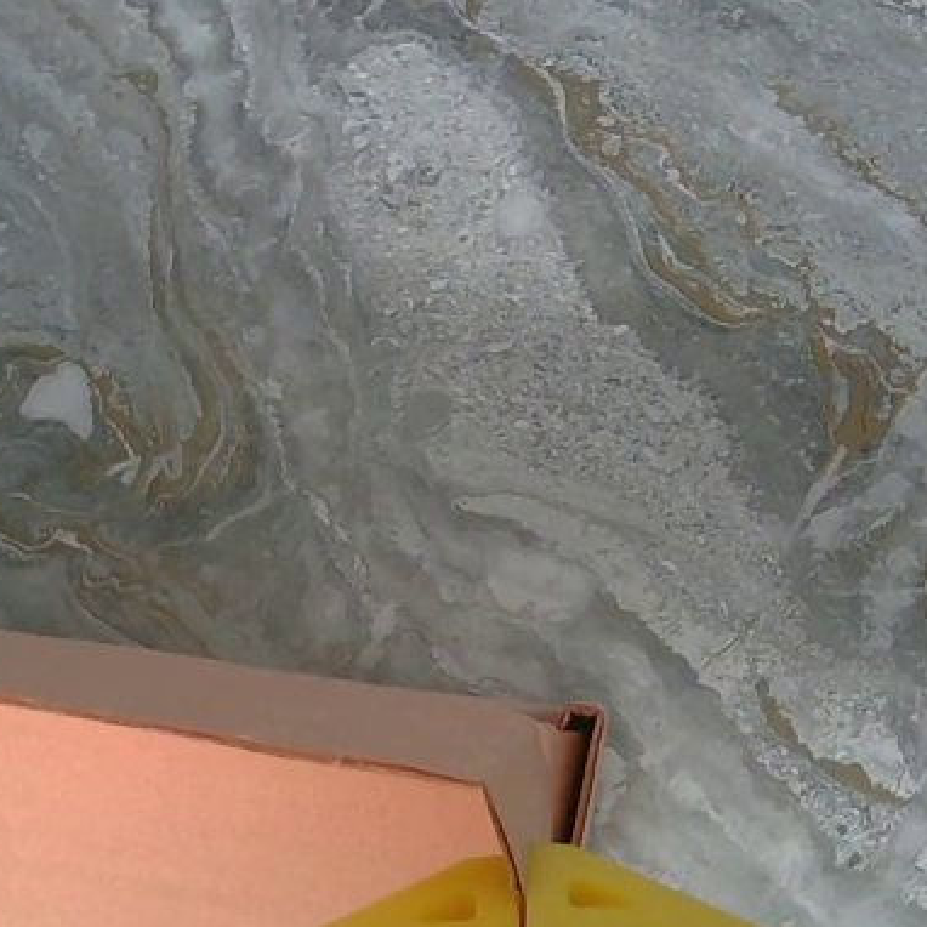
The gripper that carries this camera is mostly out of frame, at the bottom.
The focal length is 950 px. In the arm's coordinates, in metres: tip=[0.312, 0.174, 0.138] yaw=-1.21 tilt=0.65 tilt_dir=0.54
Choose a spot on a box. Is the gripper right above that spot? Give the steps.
Box: at (95, 809)
Spot straight below the gripper: (592, 805)
Offset right in the picture ≈ -0.050 m
Offset up in the picture ≈ 0.008 m
Picture right, in the arm's axes = (cos(yaw), sin(yaw)) = (cos(-1.21), sin(-1.21)) = (0.353, -0.936)
Picture up, in the arm's axes = (-sin(yaw), cos(yaw)) = (0.936, 0.353)
Move = offset right × picture right + offset up × picture up = -0.050 × (0.353, -0.936) + 0.008 × (0.936, 0.353) = (-0.010, 0.050) m
Target = tip + move = (0.312, 0.174) + (-0.010, 0.050) = (0.302, 0.224) m
Distance to move = √((-0.010)² + 0.050²) = 0.051 m
Lined up (within 0.02 m)? 0.051 ≥ 0.02, so no
